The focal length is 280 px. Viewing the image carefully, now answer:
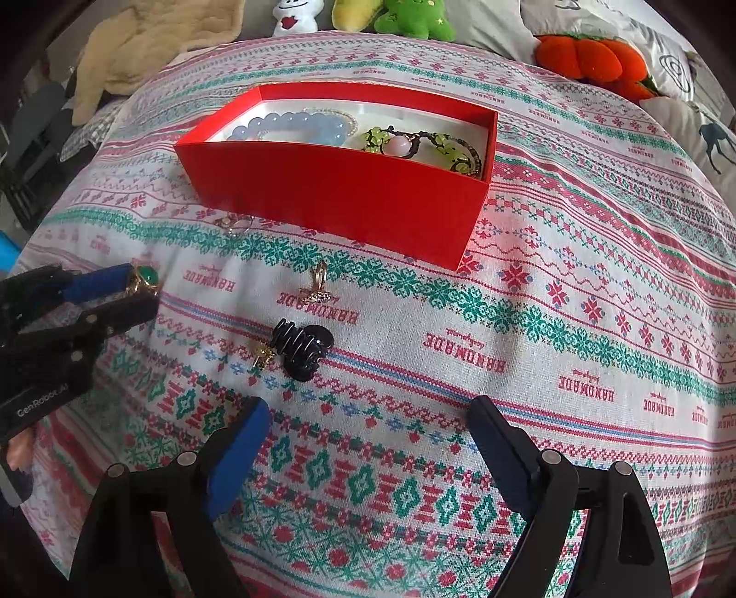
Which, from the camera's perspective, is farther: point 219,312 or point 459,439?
point 219,312

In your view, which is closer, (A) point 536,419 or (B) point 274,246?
(A) point 536,419

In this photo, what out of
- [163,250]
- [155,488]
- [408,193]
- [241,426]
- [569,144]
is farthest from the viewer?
[569,144]

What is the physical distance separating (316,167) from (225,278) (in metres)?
0.077

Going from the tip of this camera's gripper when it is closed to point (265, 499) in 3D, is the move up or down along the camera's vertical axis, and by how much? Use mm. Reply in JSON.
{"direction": "down", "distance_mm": 31}

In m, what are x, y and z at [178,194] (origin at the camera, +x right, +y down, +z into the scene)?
(-0.155, -0.105, 0.175)

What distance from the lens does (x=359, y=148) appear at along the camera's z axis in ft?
0.429

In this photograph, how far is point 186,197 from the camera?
17.4 cm

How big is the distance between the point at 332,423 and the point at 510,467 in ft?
0.227

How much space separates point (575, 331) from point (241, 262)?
0.187 m

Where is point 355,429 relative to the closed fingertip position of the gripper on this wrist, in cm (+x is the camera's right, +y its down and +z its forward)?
(-0.6, 0.6, -2.2)

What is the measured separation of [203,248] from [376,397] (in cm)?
13.6

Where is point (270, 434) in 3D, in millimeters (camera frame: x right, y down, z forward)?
(-41, 46, 106)

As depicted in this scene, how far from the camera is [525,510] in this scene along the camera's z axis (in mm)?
58

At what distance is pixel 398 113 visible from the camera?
0.144 meters

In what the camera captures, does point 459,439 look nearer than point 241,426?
No

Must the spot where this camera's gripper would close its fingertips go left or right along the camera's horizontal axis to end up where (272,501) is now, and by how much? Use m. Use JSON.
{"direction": "left", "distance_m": 0.038}

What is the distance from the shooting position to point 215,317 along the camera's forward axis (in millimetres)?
131

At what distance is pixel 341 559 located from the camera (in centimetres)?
7.7

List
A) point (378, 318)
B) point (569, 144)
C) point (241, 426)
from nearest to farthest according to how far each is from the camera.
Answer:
point (241, 426) < point (378, 318) < point (569, 144)

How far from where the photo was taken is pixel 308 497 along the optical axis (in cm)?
9.1

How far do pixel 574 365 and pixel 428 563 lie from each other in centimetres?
11.5

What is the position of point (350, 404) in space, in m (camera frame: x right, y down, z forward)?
(-0.008, 0.033, 0.113)

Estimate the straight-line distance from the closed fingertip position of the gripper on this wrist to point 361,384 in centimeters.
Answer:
1.7

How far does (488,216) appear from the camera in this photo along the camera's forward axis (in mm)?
156

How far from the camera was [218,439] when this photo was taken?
0.076 meters

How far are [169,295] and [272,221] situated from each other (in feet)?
0.254
